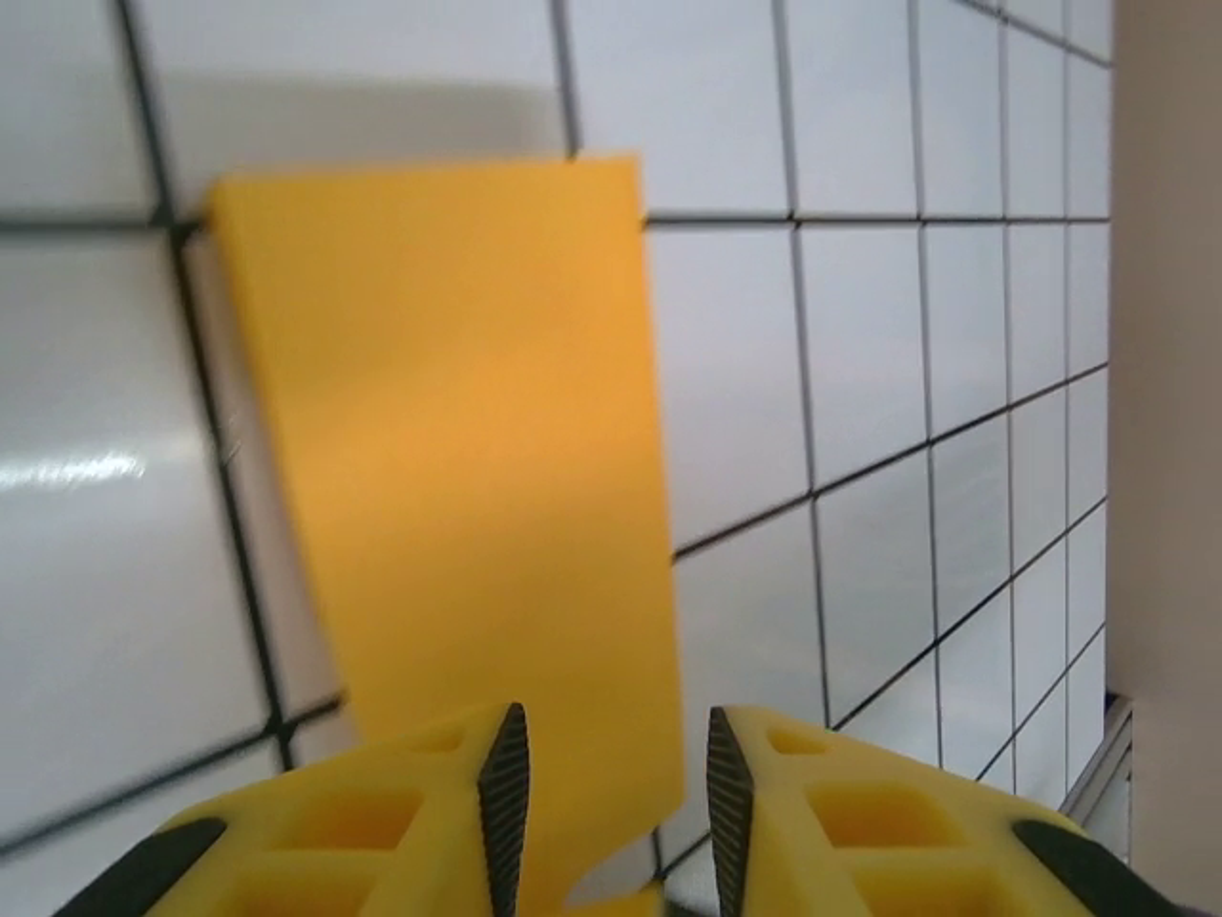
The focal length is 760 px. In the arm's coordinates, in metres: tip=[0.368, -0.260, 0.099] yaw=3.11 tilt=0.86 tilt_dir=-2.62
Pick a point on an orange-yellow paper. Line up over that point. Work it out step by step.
Orange-yellow paper: pixel (447, 339)
Going straight down, the gripper lands at: (329, 615)
Offset right in the image: about 0.025 m
Offset up in the image: about 0.057 m
Image right, in the arm's axes = (cos(yaw), sin(yaw)) = (cos(3.11), sin(3.11)) = (-1.000, 0.032)
Image up, in the arm's axes = (-sin(yaw), cos(yaw)) = (-0.032, -1.000)
Move = offset right * image right + offset up * image up = 0.025 * (-1.000, 0.032) + 0.057 * (-0.032, -1.000) = (-0.027, -0.056) m
Goal = tip + move = (0.368, -0.260) + (-0.027, -0.056) = (0.341, -0.316) m
Length of the move = sqrt((-0.027)^2 + (-0.056)^2) = 0.062 m
Lined up already (within 0.02 m)? 0.062 >= 0.02, so no
